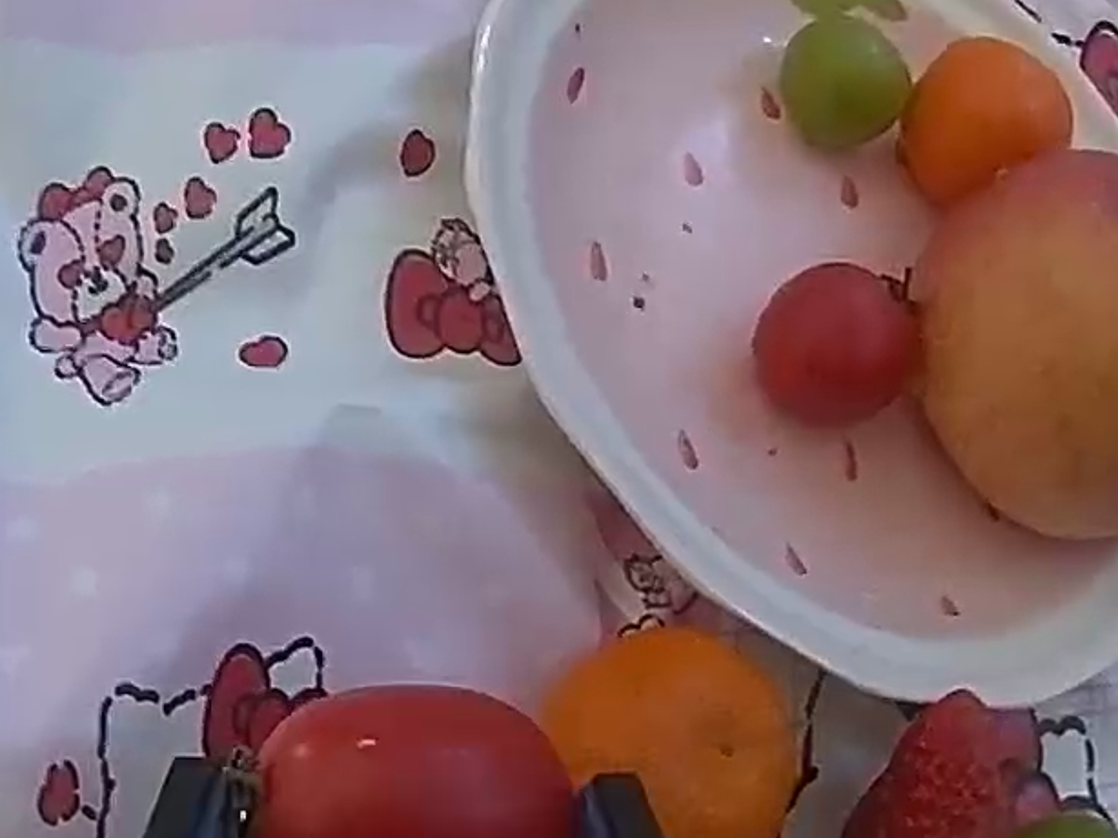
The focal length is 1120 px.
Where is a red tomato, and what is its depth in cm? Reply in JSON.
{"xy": [408, 806], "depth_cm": 10.9}
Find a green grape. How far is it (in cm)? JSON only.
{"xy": [843, 81], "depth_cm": 22.8}
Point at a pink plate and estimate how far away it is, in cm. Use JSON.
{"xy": [641, 197], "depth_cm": 22.9}
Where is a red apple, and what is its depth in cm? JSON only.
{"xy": [1086, 303], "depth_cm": 17.3}
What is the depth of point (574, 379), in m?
0.19
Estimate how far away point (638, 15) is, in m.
0.23
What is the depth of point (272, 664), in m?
0.17
